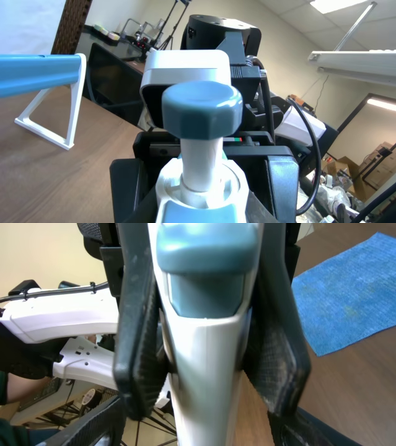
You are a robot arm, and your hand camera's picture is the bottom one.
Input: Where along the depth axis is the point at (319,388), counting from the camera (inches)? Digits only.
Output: 15.6
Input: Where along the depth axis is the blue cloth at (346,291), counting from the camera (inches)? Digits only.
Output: 19.5
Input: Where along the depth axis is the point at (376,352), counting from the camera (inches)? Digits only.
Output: 14.9
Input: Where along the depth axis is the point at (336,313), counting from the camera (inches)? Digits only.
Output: 18.6
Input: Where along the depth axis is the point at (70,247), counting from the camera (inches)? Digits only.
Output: 42.7
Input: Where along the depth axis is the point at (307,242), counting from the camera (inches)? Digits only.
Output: 28.0
